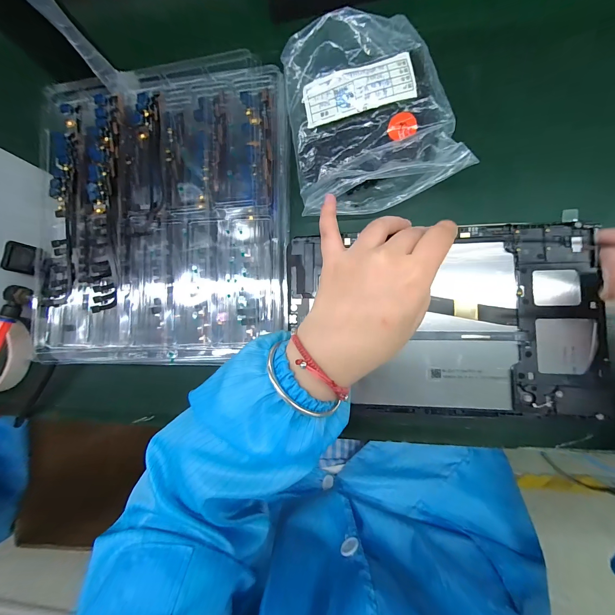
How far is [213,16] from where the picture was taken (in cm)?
91.4

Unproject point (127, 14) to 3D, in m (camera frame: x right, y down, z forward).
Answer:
(-0.488, -0.796, 0.783)

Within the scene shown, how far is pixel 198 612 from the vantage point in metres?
0.18

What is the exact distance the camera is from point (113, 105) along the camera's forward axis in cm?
26.8

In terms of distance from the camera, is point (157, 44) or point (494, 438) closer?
point (494, 438)

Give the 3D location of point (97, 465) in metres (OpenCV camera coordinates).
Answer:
(-0.412, 0.310, 0.566)

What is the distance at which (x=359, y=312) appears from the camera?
17.4 cm

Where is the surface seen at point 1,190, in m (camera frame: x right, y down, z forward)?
(-0.301, -0.115, 0.284)

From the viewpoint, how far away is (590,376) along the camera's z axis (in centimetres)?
21.4

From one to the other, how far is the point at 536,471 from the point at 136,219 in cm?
115.8

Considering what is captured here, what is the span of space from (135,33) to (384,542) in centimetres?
126.9

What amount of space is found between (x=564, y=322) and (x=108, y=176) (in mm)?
403

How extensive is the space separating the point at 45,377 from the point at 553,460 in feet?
3.82

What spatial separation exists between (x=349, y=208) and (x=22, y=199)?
35.2 cm

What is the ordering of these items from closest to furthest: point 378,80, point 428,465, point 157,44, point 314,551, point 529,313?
point 529,313
point 378,80
point 314,551
point 428,465
point 157,44

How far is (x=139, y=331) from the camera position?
0.27 m

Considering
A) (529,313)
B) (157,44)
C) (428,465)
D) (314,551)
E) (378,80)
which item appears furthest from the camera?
(157,44)

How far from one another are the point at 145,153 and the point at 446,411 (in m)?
0.35

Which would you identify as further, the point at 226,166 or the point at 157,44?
the point at 157,44

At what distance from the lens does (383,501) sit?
35.6 centimetres

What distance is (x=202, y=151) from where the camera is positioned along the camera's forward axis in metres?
0.27

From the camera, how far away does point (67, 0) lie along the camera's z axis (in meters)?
0.67
